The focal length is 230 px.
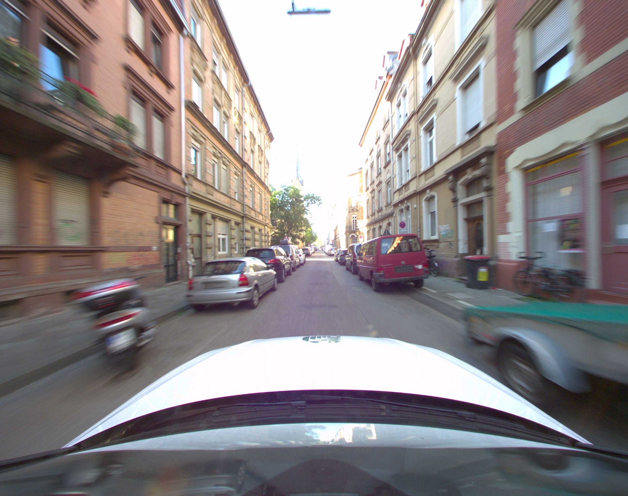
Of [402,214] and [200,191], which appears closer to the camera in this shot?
[200,191]

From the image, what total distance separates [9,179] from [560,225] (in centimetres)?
1253

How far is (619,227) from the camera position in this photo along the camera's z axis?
4.81m

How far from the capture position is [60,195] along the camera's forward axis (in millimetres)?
5798

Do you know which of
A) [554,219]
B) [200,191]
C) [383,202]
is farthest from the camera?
[383,202]

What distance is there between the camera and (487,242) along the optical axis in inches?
316

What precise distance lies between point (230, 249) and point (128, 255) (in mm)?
9032

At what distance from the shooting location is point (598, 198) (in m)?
5.10

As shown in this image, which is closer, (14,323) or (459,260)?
(14,323)

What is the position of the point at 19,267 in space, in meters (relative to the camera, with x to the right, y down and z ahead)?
(-6.23, 0.43, 4.90)

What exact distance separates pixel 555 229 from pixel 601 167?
5.28 feet

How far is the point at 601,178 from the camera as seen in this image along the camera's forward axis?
16.6 ft

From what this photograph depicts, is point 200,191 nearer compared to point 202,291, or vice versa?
point 202,291

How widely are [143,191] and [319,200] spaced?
33.9 m

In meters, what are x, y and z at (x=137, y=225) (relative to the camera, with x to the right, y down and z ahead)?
(-6.20, -0.71, 8.03)

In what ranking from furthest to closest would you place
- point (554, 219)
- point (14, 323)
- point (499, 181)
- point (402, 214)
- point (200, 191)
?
point (402, 214), point (200, 191), point (499, 181), point (554, 219), point (14, 323)

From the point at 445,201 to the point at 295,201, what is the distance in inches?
1329

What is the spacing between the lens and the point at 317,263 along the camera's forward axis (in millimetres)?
22495

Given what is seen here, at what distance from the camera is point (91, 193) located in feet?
21.6

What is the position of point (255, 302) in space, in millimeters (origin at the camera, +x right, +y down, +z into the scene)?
(-1641, 1445, 6179)

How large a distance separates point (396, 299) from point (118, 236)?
8766 mm

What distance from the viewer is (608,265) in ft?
16.4

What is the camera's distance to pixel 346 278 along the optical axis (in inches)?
460
